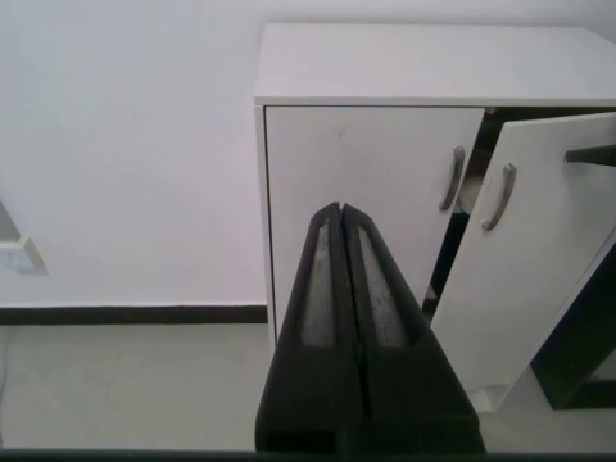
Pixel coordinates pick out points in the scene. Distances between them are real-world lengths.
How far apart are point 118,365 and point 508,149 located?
92.9 centimetres

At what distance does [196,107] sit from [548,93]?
19.70 inches

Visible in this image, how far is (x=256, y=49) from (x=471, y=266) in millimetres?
441

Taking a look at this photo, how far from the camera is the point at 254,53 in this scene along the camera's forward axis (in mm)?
628

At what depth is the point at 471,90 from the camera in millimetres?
421

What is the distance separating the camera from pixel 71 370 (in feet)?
3.14

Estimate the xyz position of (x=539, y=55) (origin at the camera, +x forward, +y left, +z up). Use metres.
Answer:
(0.512, -0.283, 0.214)

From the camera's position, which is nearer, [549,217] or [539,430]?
[549,217]

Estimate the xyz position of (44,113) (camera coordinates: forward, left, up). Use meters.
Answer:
(0.680, 0.429, 0.191)

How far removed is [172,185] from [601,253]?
700 mm

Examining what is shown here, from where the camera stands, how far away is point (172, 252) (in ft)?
2.94

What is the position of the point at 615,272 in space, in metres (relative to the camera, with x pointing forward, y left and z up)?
(0.722, -0.533, -0.073)

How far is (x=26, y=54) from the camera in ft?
2.03

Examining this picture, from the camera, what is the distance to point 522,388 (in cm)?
96.0

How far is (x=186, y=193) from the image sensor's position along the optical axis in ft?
2.61

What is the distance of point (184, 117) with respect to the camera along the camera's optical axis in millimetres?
693

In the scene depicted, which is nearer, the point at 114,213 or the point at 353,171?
the point at 353,171

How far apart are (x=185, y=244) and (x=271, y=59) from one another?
1.684 feet

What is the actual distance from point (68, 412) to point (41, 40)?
73.7 cm

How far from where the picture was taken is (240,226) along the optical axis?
0.85 m
